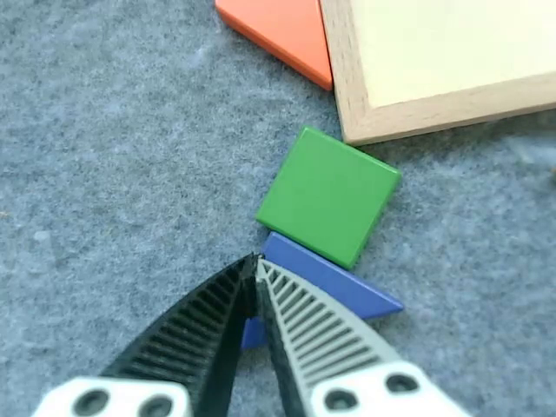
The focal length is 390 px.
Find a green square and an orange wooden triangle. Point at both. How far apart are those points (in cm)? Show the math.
Green square: pixel (331, 190), depth ~ 12.5 cm
Orange wooden triangle: pixel (287, 26), depth ~ 13.1 cm
Gap in the image plane ~ 5.7 cm
Depth gap = 13.1 - 12.5 = 0.6 cm
Straight-line distance = sqrt(gap in the image plane**2 + depth gap**2) = sqrt(5.7**2 + 0.6**2) = 5.7 cm
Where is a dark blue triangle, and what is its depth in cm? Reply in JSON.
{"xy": [369, 303], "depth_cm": 12.1}
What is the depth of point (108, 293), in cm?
14.3
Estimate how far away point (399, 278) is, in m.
0.13
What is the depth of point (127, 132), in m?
0.15
